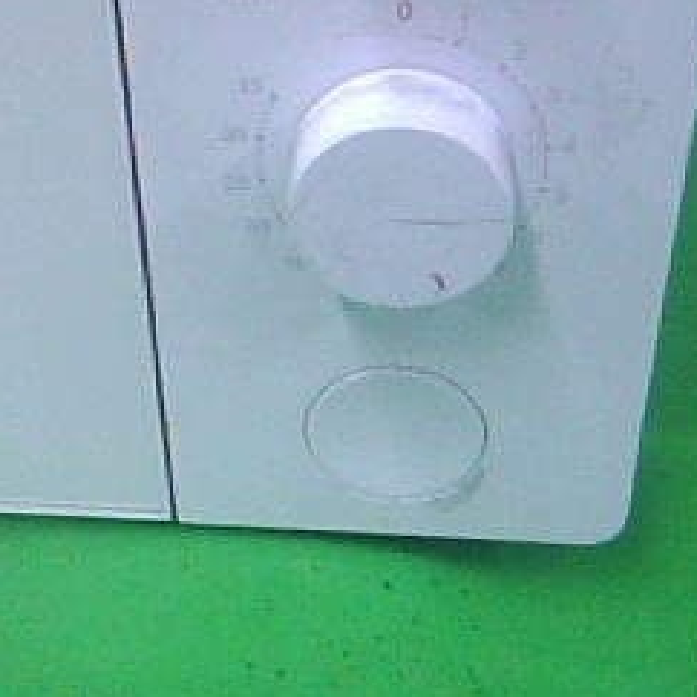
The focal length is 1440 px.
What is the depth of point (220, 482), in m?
0.30
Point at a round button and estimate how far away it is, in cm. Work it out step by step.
Location: (396, 433)
Opposite edges: (306, 434), (485, 434)
Size in pixels = 485 - 306 = 179 px
Physical size ~ 3.5 cm
Depth = focal length * physical size / size in pixels = 1440 * 3.5 / 179 = 28.2 cm
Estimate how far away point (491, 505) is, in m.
0.29
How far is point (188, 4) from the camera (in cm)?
22.8
